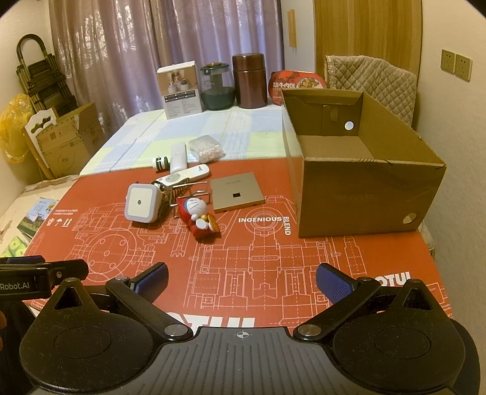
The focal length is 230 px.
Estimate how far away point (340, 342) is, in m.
0.05
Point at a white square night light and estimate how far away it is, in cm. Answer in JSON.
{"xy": [141, 204], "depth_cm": 35.4}
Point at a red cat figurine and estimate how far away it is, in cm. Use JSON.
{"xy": [198, 216], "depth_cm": 31.8}
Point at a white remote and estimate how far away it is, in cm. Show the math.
Position in the image: (184, 174)
Opposite edges: (162, 184), (209, 169)
Apparent size = sqrt((209 - 162)^2 + (184 - 169)^2) = 49 px
Real size ≈ 9.9 cm
Depth = focal length * real size / apparent size = 230 * 9.9 / 49 = 46.5 cm
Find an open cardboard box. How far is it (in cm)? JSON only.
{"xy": [358, 188], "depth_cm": 24.9}
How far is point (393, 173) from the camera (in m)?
0.23
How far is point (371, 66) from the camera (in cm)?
61.6
